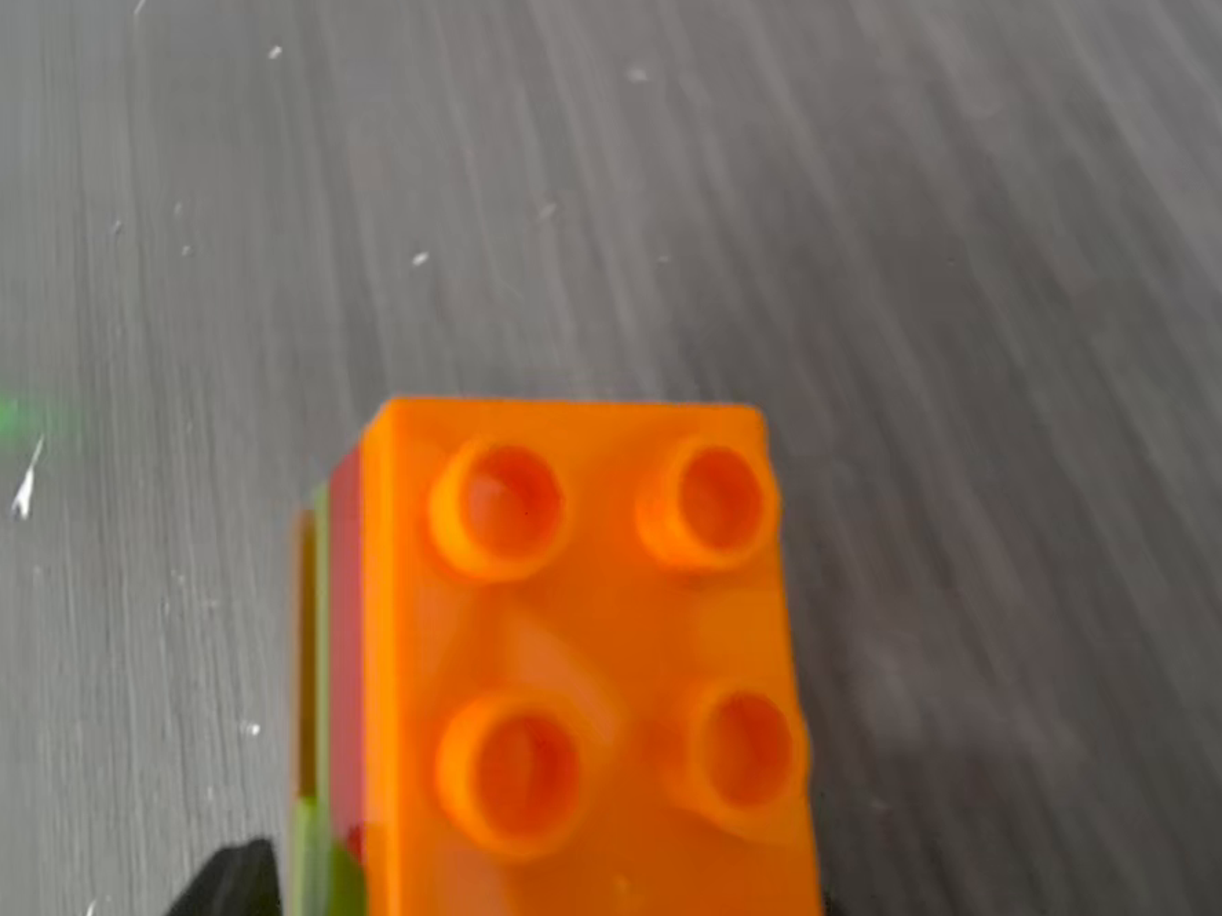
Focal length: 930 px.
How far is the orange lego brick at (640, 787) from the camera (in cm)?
6.4
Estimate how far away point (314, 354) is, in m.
0.172
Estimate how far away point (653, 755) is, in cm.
6.5
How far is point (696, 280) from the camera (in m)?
0.122
